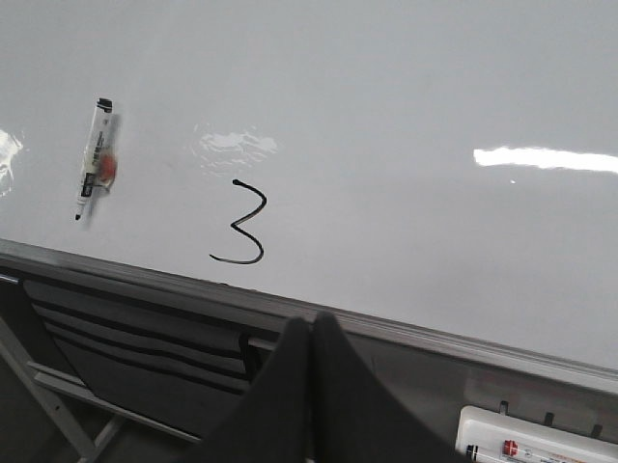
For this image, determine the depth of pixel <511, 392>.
44.8 centimeters
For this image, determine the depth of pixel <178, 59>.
46.9 centimeters
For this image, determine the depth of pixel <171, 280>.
49.7 centimeters
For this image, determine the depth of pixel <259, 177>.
44.3 centimeters
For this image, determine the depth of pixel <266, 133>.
43.6 centimeters
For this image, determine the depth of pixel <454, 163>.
37.1 centimeters
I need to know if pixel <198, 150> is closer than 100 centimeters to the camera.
yes
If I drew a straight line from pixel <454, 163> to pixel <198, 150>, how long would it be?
24.5 centimeters
